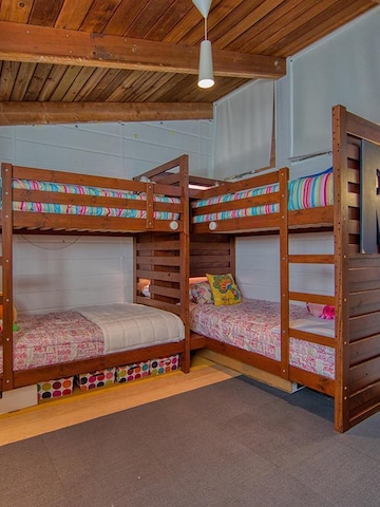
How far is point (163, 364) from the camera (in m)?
3.16
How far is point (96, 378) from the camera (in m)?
2.83
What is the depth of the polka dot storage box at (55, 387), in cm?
266.8
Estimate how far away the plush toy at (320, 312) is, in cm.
297.6
